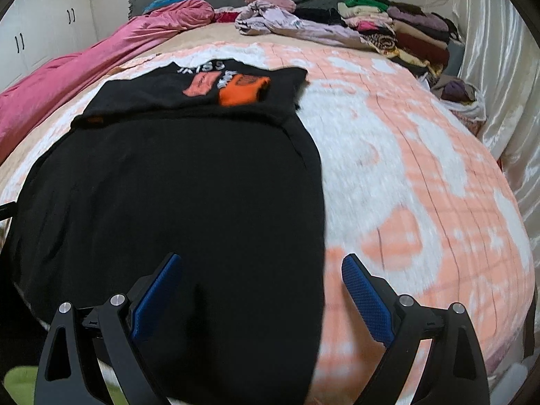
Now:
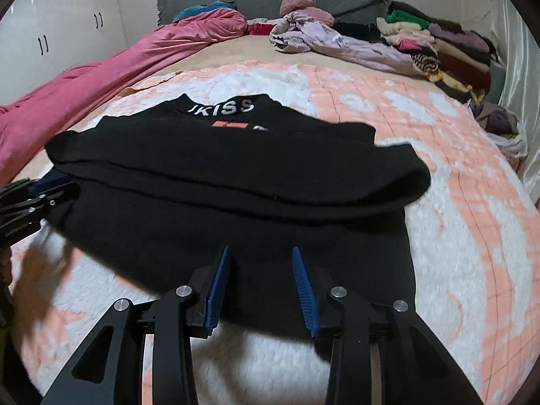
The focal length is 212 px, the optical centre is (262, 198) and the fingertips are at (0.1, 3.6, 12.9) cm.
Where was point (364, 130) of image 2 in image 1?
[299, 71]
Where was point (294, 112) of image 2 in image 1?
[252, 67]
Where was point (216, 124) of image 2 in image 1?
[198, 77]
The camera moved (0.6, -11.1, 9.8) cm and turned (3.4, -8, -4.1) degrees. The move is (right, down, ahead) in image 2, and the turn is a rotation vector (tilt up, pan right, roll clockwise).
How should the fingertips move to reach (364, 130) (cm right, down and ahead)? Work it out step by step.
Same point in image 1: (299, 71)
Lens distortion: too large to triangulate
Depth by eye ≈ 20.1 cm
Right of the camera ≈ 10.9 cm
Down from the camera ≈ -7.3 cm
Offset = (right, down, depth) - fingertips = (10.9, -7.3, 20.1) - (0.1, 3.6, 12.9) = (10.8, -10.9, 7.2) cm
If I closed now, would that point be between the fingertips? no
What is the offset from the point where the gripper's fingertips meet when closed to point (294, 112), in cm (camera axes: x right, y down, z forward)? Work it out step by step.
Same point in image 1: (252, 67)
Lens distortion: too large to triangulate
Depth by eye ≈ 24.5 cm
Right of the camera ≈ 4.0 cm
Down from the camera ≈ -10.6 cm
Offset = (right, down, depth) - fingertips = (4.0, -10.6, 24.5) - (0.1, 3.6, 12.9) = (3.9, -14.2, 11.6) cm
If I closed now, would that point be between the fingertips? no
